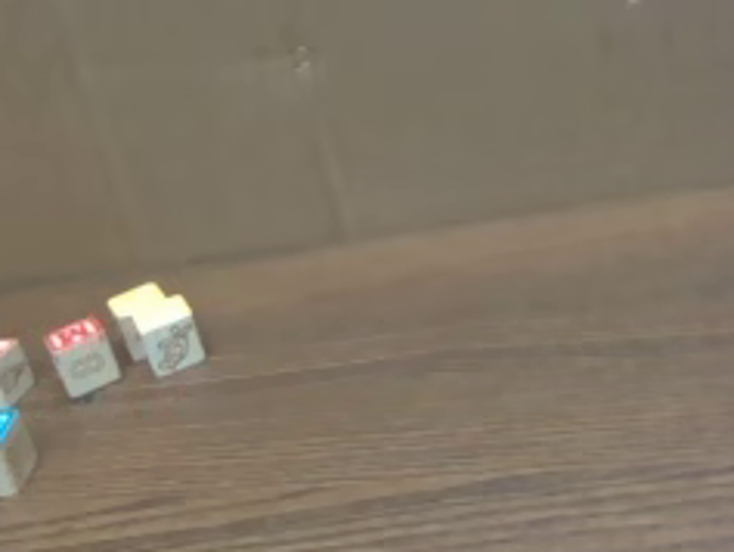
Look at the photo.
How far is it from pixel (60, 32) over to pixel (329, 324)?
A) 507 mm
B) 260 mm
B)
How far is it from pixel (425, 370) over to pixel (4, 221)?
A) 365 mm
B) 191 mm
A)
How far is it from pixel (447, 29) over to pixel (363, 79)?
A) 58 mm
B) 254 mm
C) 28 mm
D) 121 mm
A)
Estimate depth: pixel (363, 79).
A) 370 mm
B) 607 mm
C) 997 mm
D) 225 mm
B)
What distance separates pixel (512, 317) from the camera?
A) 800 mm
B) 521 mm
B)
the depth at pixel (60, 32)?
A) 356 mm
B) 1096 mm
C) 625 mm
D) 1922 mm
C)
